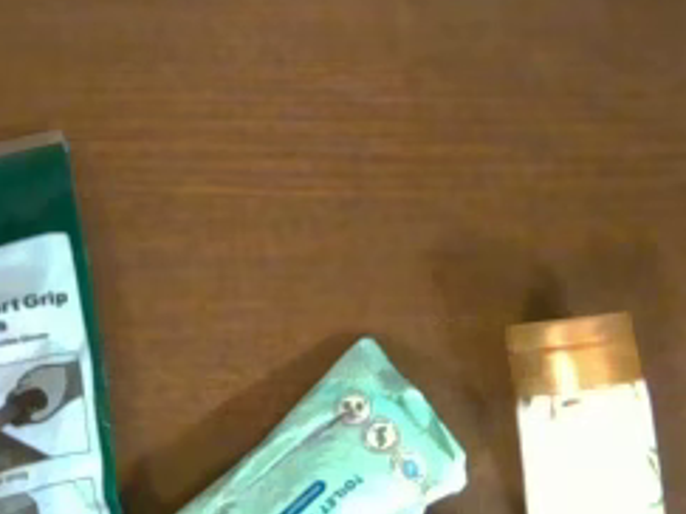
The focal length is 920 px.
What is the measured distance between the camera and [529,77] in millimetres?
411

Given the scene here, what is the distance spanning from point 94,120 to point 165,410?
12.6 centimetres

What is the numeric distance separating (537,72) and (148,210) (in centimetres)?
18.3

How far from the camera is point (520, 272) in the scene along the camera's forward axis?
0.392 metres

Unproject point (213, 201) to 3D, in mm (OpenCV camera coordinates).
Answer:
(-55, -23, 383)

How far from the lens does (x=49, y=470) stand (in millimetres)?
329

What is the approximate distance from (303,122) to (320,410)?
125 millimetres

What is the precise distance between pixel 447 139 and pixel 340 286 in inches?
3.18

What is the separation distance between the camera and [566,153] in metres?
0.405

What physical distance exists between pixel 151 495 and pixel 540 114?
230 millimetres

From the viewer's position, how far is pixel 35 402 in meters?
0.335

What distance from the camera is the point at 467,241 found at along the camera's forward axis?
392 millimetres

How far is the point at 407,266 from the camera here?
1.268ft

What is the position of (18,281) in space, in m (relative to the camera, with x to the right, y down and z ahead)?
(-0.126, 0.009, 0.349)

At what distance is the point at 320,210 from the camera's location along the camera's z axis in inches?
15.27

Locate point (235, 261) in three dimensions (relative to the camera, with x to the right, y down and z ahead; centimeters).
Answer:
(-4.5, 0.1, 37.9)

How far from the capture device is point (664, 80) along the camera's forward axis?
0.418m
